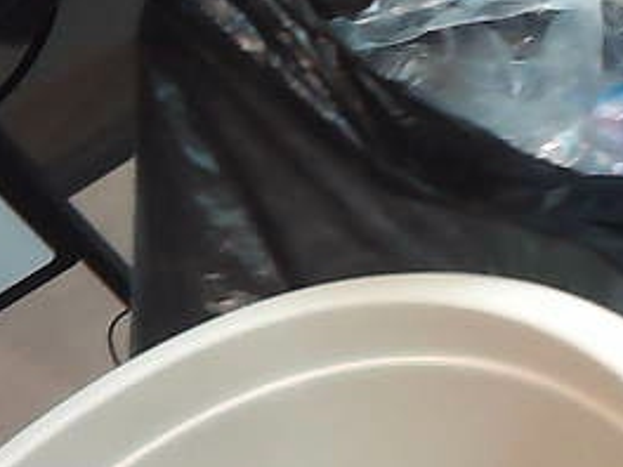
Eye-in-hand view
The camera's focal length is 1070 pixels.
> Tell me the distance from the camera to the point at x=29, y=380. Tell me briefly.
That's 216.9 cm.
> Would you say the point at x=3, y=284 is behind the point at x=147, y=454, depth-wise, from the camera's view? Yes or no?
yes
> how far between the point at x=74, y=373 and the point at x=29, y=380
Tell me briefly.
Roughly 11.5 cm.
> The point at x=390, y=237 — depth? Tell me briefly.
The camera is 28.7 cm from the point at x=390, y=237.
> Hey, which is nearer the camera, the point at x=74, y=373 or the point at x=180, y=428? Tell me briefly.
The point at x=180, y=428 sits closer.
> Estimate the distance between the camera and the point at x=208, y=258. Tell me briefly.
About 31.9 cm from the camera.
